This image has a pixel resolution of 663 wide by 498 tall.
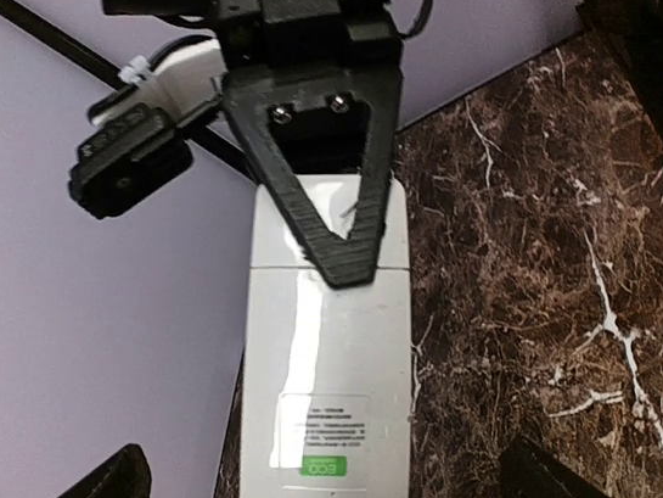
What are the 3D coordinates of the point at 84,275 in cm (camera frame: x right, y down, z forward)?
(-40.2, 4.4, 59.8)

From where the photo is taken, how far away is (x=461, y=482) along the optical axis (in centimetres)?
34.3

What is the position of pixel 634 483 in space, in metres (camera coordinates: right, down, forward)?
(0.240, 0.183, 0.232)

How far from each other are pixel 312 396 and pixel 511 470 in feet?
0.21

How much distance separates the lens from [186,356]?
27.03 inches

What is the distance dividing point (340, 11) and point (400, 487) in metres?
0.15

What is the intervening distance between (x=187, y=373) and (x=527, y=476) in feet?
2.25

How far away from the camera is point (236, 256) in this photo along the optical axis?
837 millimetres

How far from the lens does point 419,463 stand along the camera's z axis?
0.39m

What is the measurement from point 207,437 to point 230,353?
165mm

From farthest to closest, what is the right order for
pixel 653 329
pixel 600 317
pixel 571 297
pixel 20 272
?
pixel 20 272
pixel 571 297
pixel 600 317
pixel 653 329

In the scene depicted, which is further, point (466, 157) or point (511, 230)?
point (466, 157)

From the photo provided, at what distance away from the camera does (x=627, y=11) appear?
287 millimetres

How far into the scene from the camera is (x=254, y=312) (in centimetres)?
13.3

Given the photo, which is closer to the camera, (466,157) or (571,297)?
(571,297)

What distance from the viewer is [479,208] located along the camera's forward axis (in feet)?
1.62

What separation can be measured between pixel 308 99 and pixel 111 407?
2.024 ft

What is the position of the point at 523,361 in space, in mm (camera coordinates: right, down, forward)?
(185, 107, 363)

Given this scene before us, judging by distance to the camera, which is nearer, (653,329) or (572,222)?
(653,329)

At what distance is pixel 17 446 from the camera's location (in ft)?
1.42

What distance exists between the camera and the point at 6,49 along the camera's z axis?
0.57m

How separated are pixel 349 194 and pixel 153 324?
62.7 cm

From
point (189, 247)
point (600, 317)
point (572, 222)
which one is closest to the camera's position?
point (600, 317)
